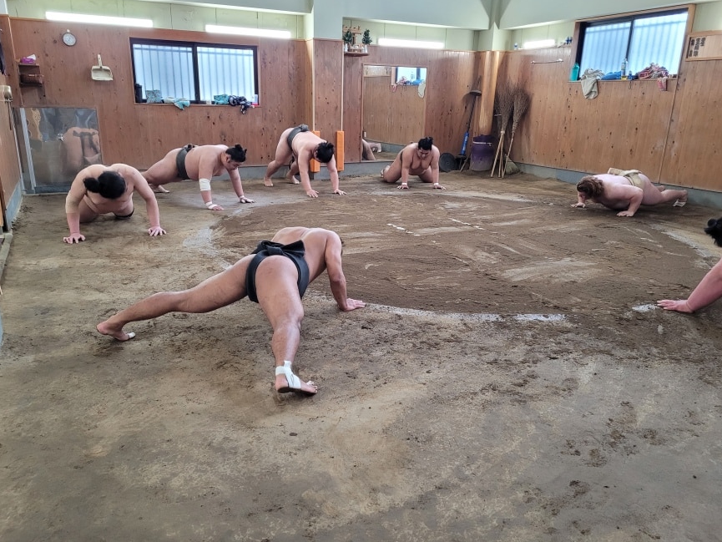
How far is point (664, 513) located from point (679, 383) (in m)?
0.86

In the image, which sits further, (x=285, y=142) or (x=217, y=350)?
(x=285, y=142)

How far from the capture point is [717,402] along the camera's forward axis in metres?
1.96

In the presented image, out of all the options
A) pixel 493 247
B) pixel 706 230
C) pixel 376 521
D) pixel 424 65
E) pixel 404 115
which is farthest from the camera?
pixel 404 115

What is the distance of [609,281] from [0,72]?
561 cm

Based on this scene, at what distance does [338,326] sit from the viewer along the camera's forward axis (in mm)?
2557

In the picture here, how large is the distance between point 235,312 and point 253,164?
509 centimetres

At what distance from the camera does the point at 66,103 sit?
617 centimetres

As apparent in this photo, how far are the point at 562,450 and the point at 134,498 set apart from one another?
4.06ft

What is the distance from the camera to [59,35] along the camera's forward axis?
19.6 feet

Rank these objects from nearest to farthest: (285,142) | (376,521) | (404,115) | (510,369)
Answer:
(376,521)
(510,369)
(285,142)
(404,115)

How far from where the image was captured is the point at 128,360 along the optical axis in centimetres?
215

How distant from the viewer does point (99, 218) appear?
4.63 m

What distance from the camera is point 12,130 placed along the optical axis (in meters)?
5.40

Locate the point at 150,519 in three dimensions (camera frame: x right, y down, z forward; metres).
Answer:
(-0.52, 0.62, 1.32)

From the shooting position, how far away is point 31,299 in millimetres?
2813

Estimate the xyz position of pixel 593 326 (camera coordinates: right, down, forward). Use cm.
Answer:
(114, 28, 262)

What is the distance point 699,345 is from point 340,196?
13.9 feet

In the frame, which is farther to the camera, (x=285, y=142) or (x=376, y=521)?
(x=285, y=142)

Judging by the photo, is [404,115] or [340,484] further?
[404,115]

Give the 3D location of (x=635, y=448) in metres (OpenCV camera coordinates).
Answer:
(0.86, 0.55, 1.67)

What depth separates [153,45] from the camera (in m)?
6.47

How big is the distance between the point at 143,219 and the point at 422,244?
8.16 ft
